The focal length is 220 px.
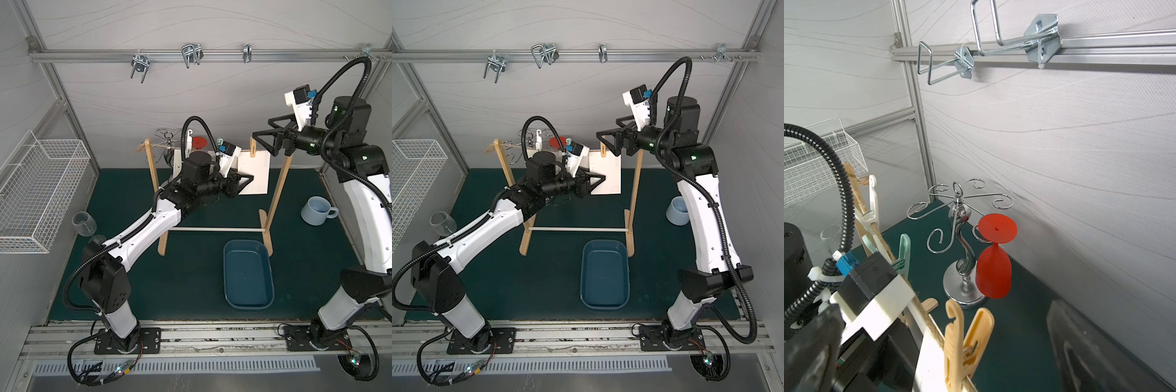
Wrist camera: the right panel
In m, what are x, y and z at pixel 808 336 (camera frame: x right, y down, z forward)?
(-0.063, 0.048, 0.072)

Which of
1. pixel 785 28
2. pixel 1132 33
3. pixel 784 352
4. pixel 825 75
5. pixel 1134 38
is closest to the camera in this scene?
pixel 784 352

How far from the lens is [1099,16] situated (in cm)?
34.5

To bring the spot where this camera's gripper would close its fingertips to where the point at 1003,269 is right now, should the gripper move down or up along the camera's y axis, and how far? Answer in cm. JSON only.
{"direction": "down", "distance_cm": 9.7}

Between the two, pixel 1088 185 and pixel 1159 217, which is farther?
pixel 1088 185

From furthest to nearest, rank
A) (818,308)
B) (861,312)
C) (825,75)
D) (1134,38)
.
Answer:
1. (825,75)
2. (1134,38)
3. (818,308)
4. (861,312)

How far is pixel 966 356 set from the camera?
5.88 inches

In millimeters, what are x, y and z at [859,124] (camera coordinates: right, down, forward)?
(-388, -217, 650)

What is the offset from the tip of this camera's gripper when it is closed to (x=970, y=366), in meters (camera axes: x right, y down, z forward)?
(0.008, 0.055, 0.051)

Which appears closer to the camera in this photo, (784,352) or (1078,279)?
(784,352)

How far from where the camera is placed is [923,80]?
0.70 m

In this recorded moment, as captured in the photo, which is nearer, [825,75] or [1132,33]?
[1132,33]

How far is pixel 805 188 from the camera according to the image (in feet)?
1.91

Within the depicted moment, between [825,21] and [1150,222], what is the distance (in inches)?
32.99

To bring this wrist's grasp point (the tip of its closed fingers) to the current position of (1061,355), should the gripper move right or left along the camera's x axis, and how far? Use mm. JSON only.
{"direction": "right", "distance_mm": 48}

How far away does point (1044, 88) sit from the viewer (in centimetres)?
44.4

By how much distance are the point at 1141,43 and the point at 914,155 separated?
2.339 ft

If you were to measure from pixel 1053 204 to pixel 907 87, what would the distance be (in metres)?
0.59

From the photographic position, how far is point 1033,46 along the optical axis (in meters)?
0.36

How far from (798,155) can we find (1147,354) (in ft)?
3.19

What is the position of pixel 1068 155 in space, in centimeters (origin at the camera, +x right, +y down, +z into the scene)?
(17.1, -7.5, 47.4)

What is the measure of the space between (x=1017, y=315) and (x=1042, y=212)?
276 mm

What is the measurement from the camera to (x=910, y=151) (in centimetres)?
82.9

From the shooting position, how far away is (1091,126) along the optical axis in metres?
0.42

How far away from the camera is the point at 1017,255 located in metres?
0.74

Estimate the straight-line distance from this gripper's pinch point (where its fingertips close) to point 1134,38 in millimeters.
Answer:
374

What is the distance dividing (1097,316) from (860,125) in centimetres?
82.5
